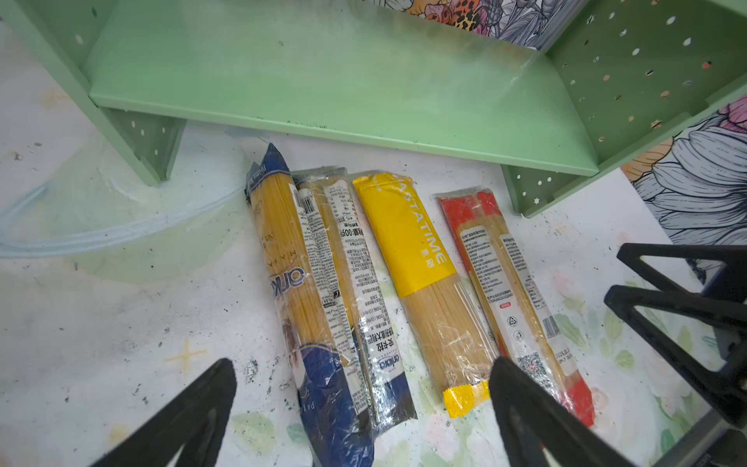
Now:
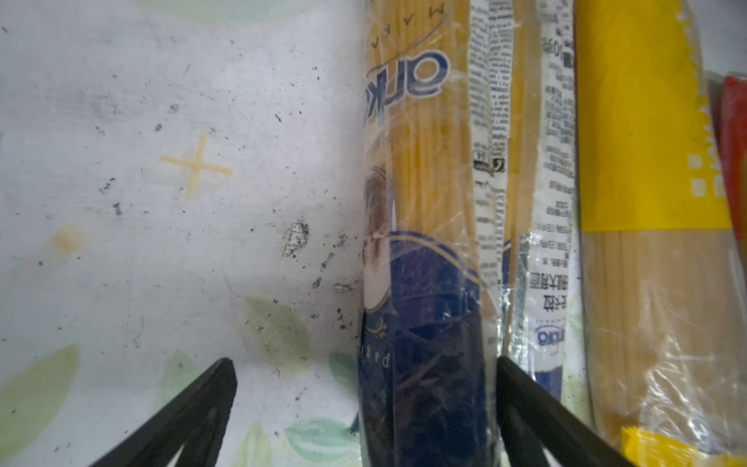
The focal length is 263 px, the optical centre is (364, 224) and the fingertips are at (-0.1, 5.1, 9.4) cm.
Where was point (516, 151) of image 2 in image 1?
[342, 285]
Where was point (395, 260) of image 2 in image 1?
[304, 358]
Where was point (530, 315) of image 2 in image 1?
[372, 356]
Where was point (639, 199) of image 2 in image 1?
[409, 278]
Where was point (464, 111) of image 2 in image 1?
[314, 287]
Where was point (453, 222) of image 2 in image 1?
[322, 333]
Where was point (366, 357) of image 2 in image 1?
[304, 411]
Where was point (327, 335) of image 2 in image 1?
[282, 418]
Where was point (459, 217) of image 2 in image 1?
[323, 330]
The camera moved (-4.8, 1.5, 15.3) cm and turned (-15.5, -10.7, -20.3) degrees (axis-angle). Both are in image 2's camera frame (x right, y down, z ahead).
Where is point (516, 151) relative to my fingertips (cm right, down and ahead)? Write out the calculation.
Match in image 1: (342, 285)
Lens distortion: small
Without the rotation = (342, 285) rotated by (15.5, 10.7, 20.3) degrees = (384, 211)
Parallax in x = 384 - 516 = -132 px
Pixels from centre = 384 - 364 = 20 px
Depth = (focal length * move right - pixels from centre * move ahead) / parallax = (263 * (-4.8) - 20 * 15.3) / (-132) = (-1262.4 - 306) / (-132) = -1568.4 / (-132) = 11.9 cm
Right of the camera ≈ 6.9 cm
Down from the camera ≈ -3.1 cm
Offset = (right, down, depth) - fingertips = (6.9, -3.1, 11.9) - (-0.1, 5.1, 9.4) = (7.0, -8.2, 2.5) cm
Is that point where the fingertips would close? no
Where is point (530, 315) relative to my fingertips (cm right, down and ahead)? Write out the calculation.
Match in image 1: (372, 356)
Lens distortion: small
Without the rotation = (372, 356) rotated by (15.5, 10.7, 20.3) degrees = (387, 281)
Parallax in x = 387 - 530 = -143 px
Pixels from centre = 387 - 364 = 23 px
Depth = (focal length * move right - pixels from centre * move ahead) / parallax = (263 * (-4.8) - 23 * 15.3) / (-143) = (-1262.4 - 351.9) / (-143) = -1614.3 / (-143) = 11.3 cm
Right of the camera ≈ 7.2 cm
Down from the camera ≈ 3.6 cm
Offset = (right, down, depth) - fingertips = (7.2, 3.6, 11.3) - (-0.1, 5.1, 9.4) = (7.3, -1.5, 1.9) cm
Is that point where the fingertips would close? no
